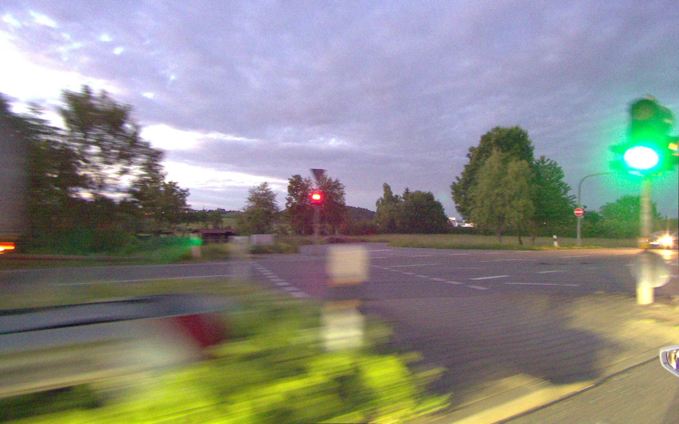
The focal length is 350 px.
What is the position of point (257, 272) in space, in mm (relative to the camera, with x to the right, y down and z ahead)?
(-2527, 1672, 10451)

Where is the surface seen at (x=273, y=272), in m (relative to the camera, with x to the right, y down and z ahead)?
(-2.07, 1.69, 10.56)

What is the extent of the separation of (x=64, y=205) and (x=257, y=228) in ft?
103

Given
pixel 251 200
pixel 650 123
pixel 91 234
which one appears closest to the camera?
pixel 650 123

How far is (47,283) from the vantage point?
801 cm

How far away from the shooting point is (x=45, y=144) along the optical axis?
9.88 m

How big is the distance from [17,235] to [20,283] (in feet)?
3.52

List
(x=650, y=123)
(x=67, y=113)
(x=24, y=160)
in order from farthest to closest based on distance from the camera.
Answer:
(x=67, y=113) → (x=24, y=160) → (x=650, y=123)

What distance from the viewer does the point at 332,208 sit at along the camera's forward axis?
261 ft

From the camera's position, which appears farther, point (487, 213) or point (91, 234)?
point (487, 213)

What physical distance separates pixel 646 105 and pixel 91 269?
14.0 m

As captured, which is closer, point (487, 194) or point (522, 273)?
point (522, 273)

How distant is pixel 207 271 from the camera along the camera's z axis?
10.6 meters

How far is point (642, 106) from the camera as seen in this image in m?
5.62

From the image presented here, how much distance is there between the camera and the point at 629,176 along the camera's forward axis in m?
6.19

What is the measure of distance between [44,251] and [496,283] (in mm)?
16377

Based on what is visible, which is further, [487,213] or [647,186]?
[487,213]

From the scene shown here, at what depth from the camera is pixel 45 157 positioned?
391 inches

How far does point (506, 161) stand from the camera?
35.1 metres

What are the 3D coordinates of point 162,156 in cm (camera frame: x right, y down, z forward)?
(-842, -260, 1629)

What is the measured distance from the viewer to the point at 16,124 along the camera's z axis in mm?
7978

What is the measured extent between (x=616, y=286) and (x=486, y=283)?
10.6 ft

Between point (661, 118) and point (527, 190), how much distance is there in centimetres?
2719
